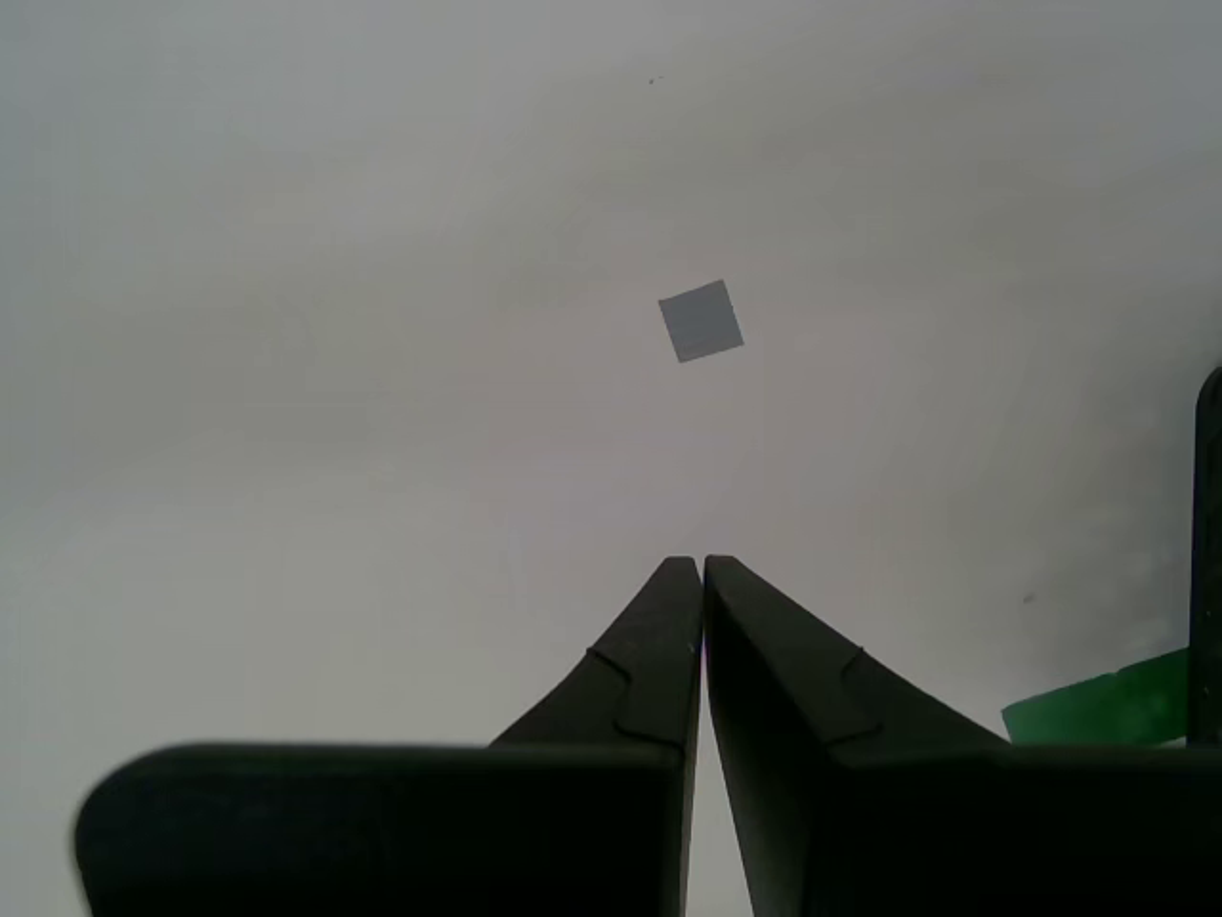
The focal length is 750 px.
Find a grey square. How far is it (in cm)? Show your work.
Location: (697, 316)
Edges: (690, 290), (711, 354)
Size in pixels = sqrt((711 - 690)**2 + (354 - 290)**2) = 67 px
True size ~ 2.3 cm
Depth = focal length * true size / size in pixels = 750 * 2.3 / 67 = 25.7 cm
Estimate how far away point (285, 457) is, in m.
0.251
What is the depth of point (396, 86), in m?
0.265
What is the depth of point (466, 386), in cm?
25.2
